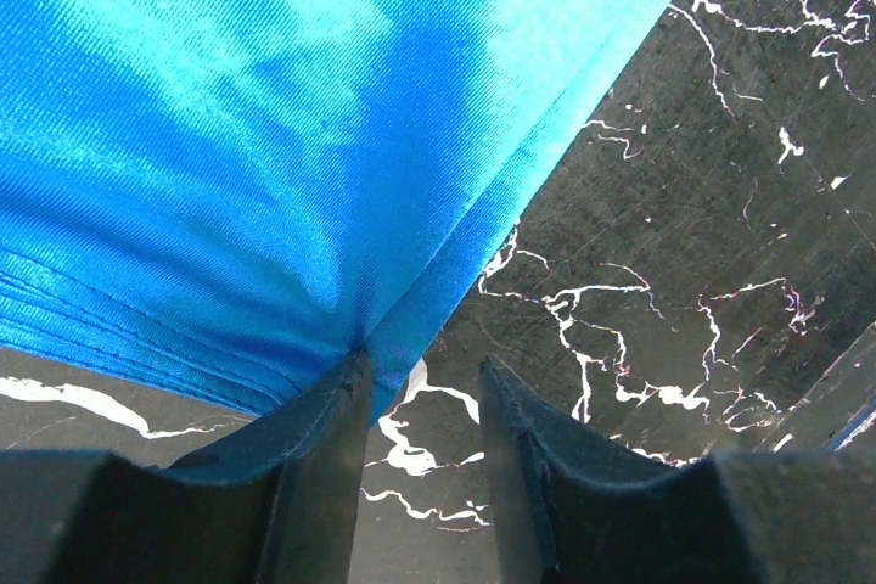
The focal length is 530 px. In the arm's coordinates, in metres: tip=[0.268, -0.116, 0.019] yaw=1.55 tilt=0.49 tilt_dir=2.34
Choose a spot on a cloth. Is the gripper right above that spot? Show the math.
Cloth: pixel (232, 175)
Going straight down, the gripper lands at: (418, 354)
Gap right in the image ≈ -0.040 m
Gap up in the image ≈ 0.057 m
Image right, in the arm's axes = (cos(yaw), sin(yaw)) = (cos(1.55), sin(1.55)) = (0.021, 1.000)
Image up, in the arm's axes = (-sin(yaw), cos(yaw)) = (-1.000, 0.021)
Move = gap right × image right + gap up × image up = -0.040 × (0.021, 1.000) + 0.057 × (-1.000, 0.021) = (-0.058, -0.039) m
Target = tip + move = (0.268, -0.116) + (-0.058, -0.039) = (0.210, -0.155) m
Distance to move = √((-0.058)² + (-0.039)²) = 0.070 m
Lined up (within 0.02 m)? 0.070 ≥ 0.02, so no
